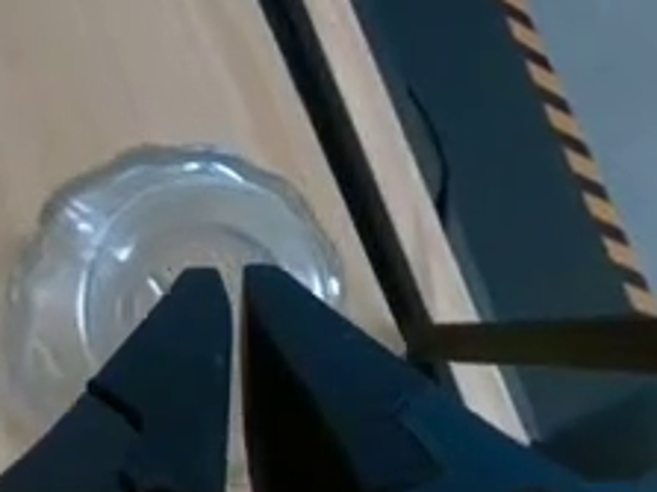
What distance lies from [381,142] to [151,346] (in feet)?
0.818

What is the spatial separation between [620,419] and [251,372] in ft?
0.244

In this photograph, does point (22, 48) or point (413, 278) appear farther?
point (413, 278)

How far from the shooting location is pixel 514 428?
1.095 feet

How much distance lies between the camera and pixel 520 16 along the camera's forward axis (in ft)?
4.550

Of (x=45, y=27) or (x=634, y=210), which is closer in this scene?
(x=45, y=27)

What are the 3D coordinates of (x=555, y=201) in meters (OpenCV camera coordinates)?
(0.294, -0.063, 1.358)

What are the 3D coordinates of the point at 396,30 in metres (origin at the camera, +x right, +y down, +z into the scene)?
(0.087, -0.290, 1.303)

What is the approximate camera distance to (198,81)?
0.268 meters

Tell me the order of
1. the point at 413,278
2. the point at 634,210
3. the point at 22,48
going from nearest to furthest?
the point at 22,48 → the point at 413,278 → the point at 634,210

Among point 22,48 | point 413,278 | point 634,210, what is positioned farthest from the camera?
point 634,210

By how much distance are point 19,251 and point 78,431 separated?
0.625 feet

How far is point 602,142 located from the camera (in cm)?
140.9

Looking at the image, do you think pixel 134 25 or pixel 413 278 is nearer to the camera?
pixel 134 25

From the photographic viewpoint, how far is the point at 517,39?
1.372m

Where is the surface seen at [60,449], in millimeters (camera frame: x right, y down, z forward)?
(-18, 14, 64)

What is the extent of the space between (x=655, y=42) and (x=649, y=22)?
0.103 feet

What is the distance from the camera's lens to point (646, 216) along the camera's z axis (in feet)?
4.647

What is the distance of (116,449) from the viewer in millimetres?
65

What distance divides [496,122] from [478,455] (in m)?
1.303

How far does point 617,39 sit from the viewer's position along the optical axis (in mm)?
1442

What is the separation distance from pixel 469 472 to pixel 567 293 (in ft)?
4.310

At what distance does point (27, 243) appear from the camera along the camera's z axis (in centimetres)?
24.6
